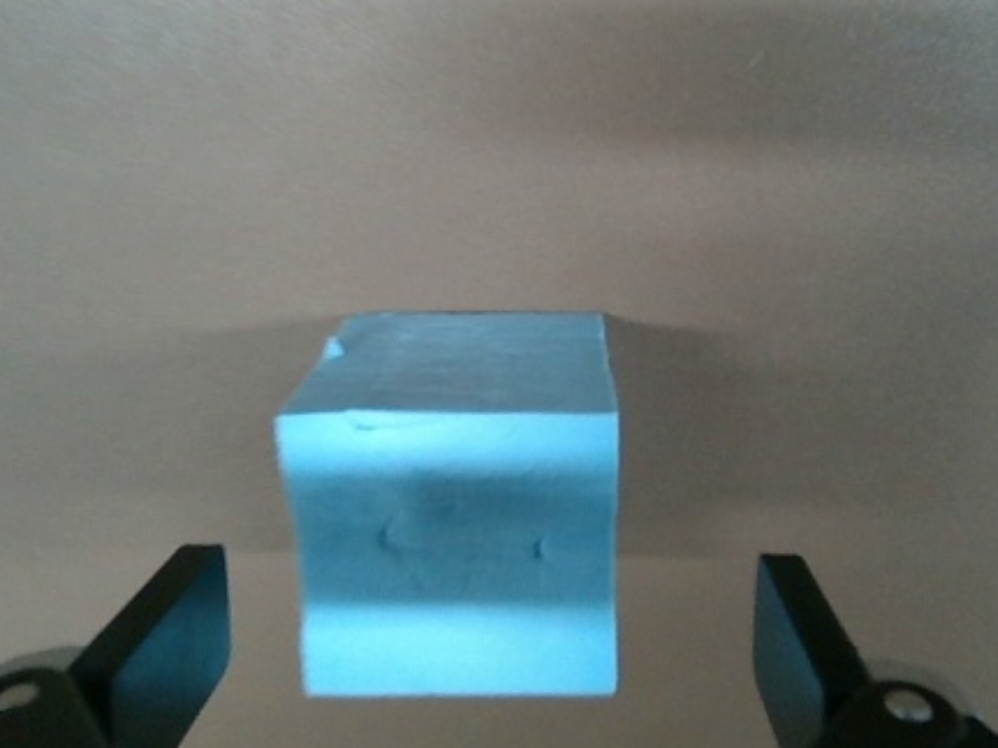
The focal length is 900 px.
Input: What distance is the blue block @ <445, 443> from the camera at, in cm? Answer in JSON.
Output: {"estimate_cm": 15.7}
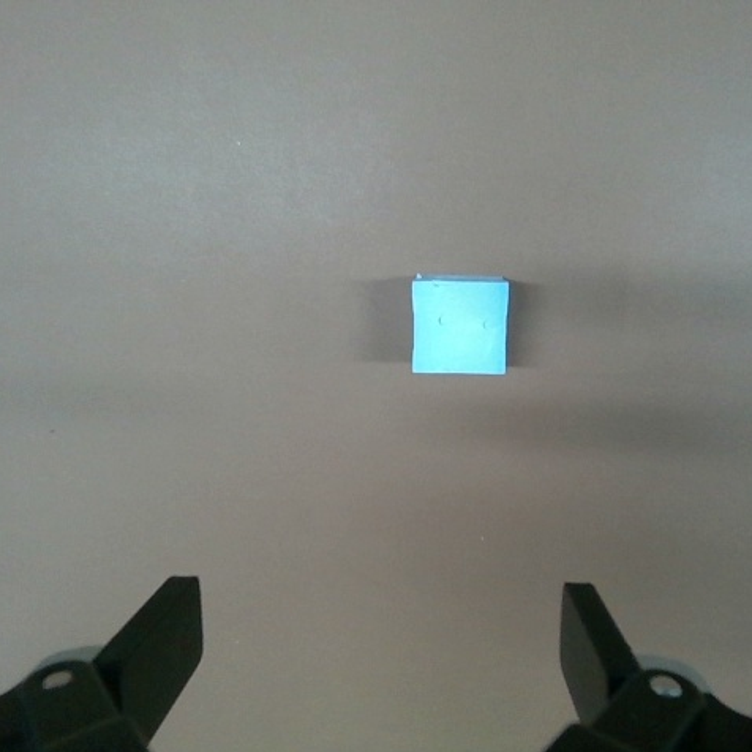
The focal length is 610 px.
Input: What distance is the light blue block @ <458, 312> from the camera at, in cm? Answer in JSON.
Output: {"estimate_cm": 39.0}
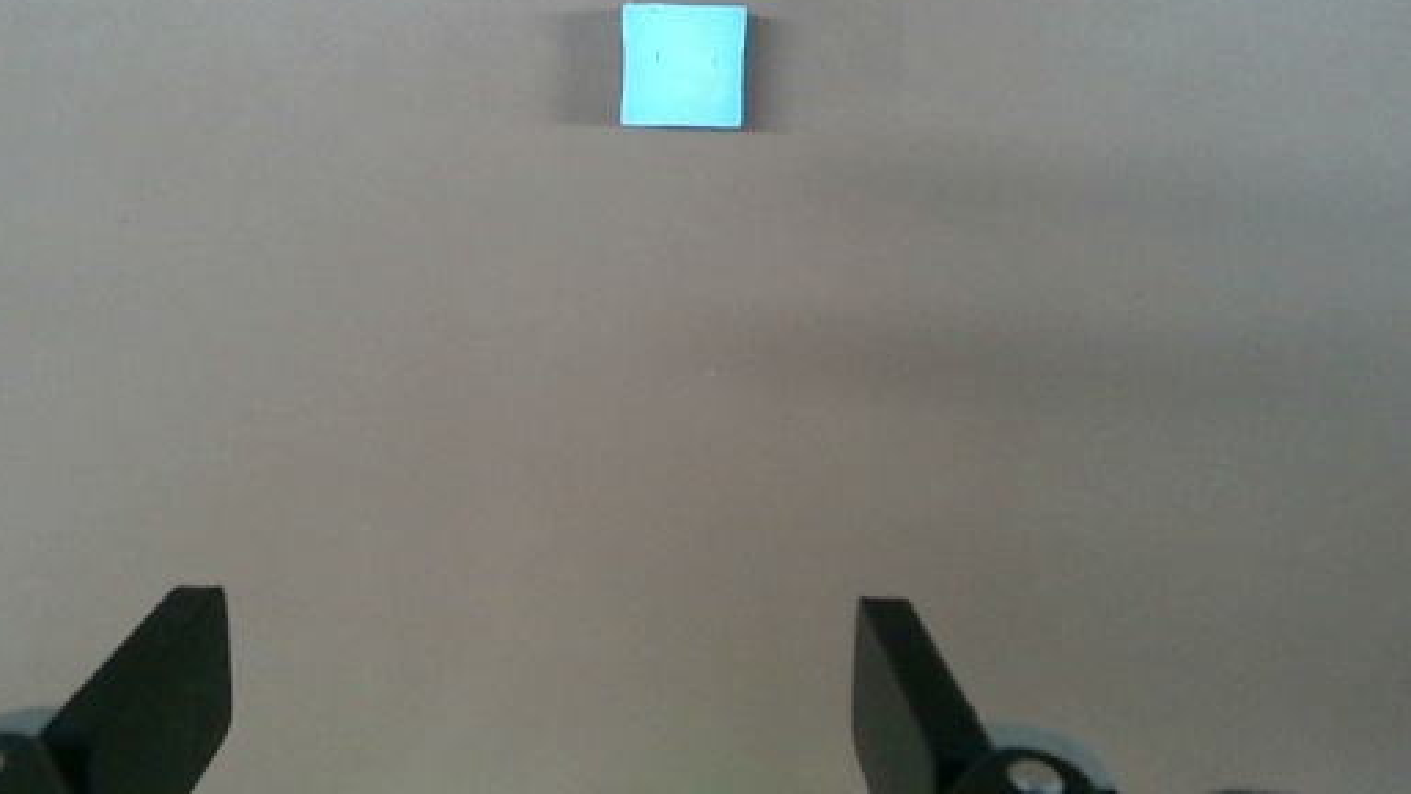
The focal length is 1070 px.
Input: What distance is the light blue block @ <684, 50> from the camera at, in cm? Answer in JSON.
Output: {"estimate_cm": 52.8}
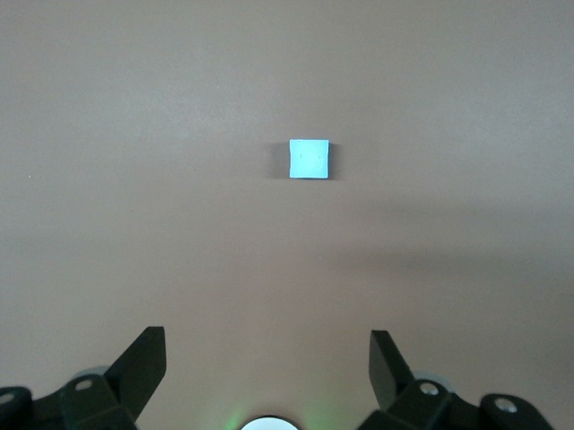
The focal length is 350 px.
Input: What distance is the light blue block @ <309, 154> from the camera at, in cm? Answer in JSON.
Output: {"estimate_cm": 54.7}
